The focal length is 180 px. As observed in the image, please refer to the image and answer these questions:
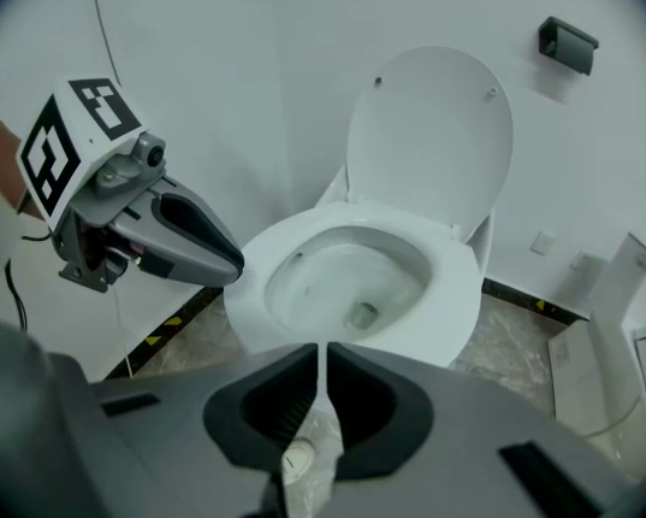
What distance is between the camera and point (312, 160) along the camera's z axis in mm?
855

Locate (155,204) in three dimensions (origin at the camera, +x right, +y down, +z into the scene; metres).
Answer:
(-0.133, -0.043, 0.109)

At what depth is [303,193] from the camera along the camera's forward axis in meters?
1.01

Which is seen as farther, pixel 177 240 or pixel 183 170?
pixel 183 170

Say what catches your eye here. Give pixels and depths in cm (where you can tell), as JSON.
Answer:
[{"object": "raised lid", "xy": [436, 129], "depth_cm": 29.7}, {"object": "seat", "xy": [450, 298]}]

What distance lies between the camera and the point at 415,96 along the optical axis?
0.942ft

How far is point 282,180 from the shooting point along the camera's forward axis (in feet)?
3.15

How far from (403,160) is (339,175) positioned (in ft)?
0.56

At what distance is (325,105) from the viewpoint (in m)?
0.64

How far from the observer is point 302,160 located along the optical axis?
0.88m

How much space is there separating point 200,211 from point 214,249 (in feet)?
0.15

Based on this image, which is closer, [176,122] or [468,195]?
[468,195]

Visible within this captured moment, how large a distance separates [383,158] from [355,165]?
75mm

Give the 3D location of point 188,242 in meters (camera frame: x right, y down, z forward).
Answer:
(-0.098, -0.011, 0.113)

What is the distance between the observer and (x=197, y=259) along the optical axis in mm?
112

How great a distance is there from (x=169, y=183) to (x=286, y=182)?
37.09 inches

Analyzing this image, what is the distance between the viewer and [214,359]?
0.53 m

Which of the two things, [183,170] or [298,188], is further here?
[298,188]
